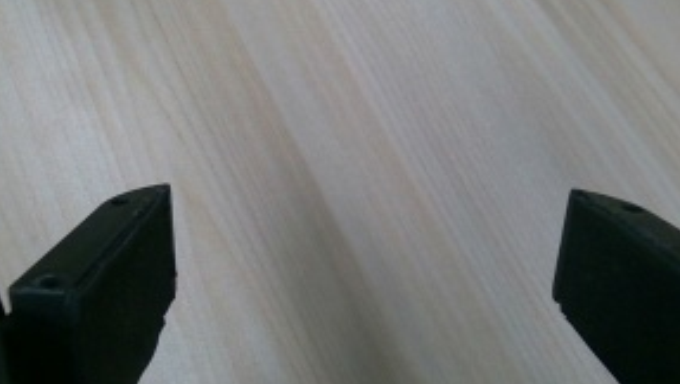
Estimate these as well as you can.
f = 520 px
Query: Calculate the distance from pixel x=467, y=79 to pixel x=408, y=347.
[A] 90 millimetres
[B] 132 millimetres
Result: A
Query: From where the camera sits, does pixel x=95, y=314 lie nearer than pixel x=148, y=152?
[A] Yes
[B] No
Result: A
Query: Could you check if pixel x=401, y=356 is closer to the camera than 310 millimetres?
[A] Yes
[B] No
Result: A
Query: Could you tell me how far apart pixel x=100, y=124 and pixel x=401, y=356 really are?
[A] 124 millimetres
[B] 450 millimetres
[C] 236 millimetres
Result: A
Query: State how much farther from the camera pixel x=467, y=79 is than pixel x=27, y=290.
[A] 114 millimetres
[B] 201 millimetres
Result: A
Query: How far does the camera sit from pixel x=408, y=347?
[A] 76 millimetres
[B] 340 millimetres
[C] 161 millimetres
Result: C
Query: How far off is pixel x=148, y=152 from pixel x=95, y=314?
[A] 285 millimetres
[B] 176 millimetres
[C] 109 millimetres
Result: C
